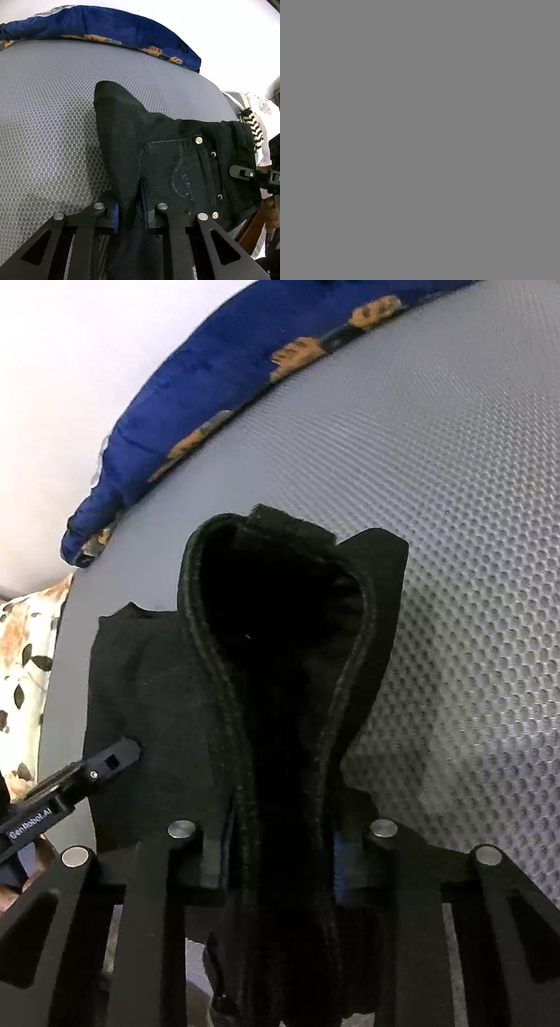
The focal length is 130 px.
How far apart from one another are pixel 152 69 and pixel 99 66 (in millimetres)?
148

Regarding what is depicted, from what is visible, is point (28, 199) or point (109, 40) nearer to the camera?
point (28, 199)

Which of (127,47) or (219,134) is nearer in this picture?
(219,134)

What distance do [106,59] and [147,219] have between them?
1.030ft

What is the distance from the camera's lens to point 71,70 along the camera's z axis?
7.99 inches

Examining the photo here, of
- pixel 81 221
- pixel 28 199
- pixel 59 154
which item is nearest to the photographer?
pixel 81 221

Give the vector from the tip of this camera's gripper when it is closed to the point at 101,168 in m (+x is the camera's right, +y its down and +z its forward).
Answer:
(-0.034, -0.007, 0.018)

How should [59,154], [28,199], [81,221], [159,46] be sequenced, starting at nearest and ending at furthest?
[81,221]
[28,199]
[59,154]
[159,46]

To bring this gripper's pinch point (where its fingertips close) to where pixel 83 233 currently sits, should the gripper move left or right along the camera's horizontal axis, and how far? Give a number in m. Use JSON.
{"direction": "left", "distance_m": 0.020}

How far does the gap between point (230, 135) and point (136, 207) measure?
183 mm

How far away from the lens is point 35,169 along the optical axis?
11.1 cm

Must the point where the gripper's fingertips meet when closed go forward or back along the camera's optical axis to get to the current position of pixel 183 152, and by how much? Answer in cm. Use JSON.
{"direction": "forward", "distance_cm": 4.3}

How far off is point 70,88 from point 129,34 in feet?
0.82

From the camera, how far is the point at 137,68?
0.29 m

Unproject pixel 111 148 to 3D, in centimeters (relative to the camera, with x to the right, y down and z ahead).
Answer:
(-2.4, 0.6, 10.8)

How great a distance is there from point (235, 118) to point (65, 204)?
68.5 centimetres

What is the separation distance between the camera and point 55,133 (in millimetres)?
141

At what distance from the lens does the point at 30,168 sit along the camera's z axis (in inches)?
4.26

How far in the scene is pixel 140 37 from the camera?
0.30m

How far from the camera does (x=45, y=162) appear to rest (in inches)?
4.74

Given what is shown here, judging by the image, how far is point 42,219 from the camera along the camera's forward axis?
3.57 inches

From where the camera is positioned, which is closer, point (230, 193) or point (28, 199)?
point (28, 199)

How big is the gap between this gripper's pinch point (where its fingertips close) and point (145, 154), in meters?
0.03

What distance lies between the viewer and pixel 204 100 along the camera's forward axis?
383mm

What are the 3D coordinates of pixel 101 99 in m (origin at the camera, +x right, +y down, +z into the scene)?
(-0.038, -0.041, 0.125)

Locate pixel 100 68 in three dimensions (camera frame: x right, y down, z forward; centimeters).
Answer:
(-7.9, -14.8, 23.6)

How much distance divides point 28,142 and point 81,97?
103mm
